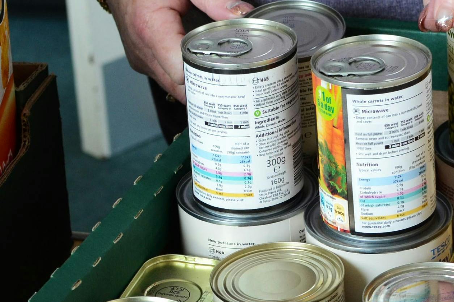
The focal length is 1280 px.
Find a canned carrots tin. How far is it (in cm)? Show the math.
Pixel: (374, 134)
Edge pixels: (371, 35), (379, 233)
Apparent size = √((379 - 371)² + (233 - 35)²) = 198 px
True size ≈ 11.6 cm
Distance from the camera = focal length × true size / apparent size = 1280 × 11.6 / 198 = 75.0 cm
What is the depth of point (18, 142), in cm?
87.6
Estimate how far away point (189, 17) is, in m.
1.040
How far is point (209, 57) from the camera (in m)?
0.772
